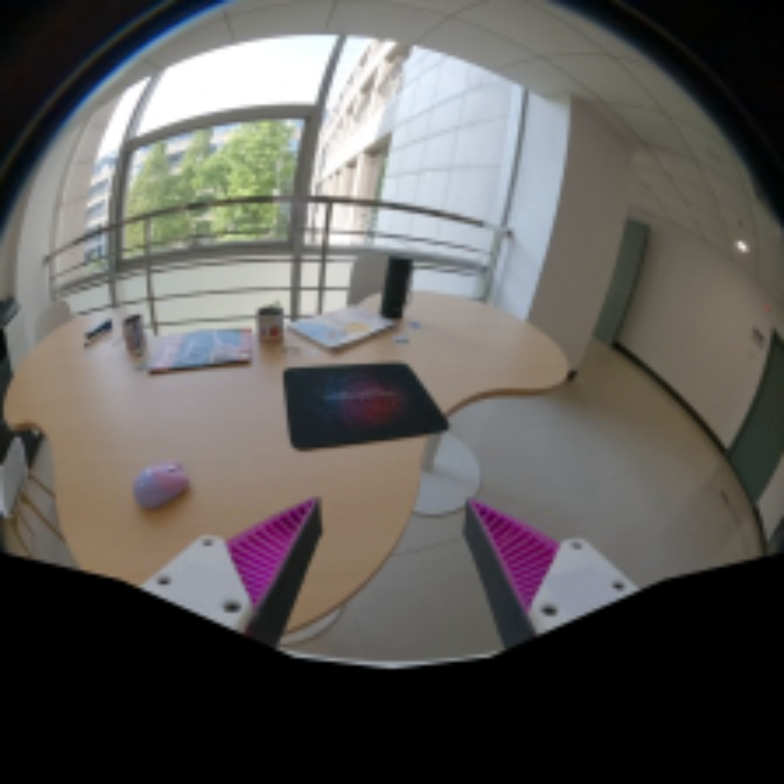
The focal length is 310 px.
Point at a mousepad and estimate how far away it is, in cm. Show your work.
Pixel: (365, 404)
Edge pixels: (289, 410), (429, 395)
Size in the image = √((429 - 289)² + (410 - 395)²) = 141 px
Real size ≈ 29.0 cm
Depth = focal length × real size / size in the image = 310 × 29.0 / 141 = 63.8 cm
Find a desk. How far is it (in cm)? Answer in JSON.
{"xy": [211, 414], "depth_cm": 50.3}
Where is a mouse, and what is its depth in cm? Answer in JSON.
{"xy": [162, 484], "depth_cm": 32.4}
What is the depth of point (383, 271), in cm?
163.1
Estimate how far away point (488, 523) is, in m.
0.126
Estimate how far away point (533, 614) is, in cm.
6.2
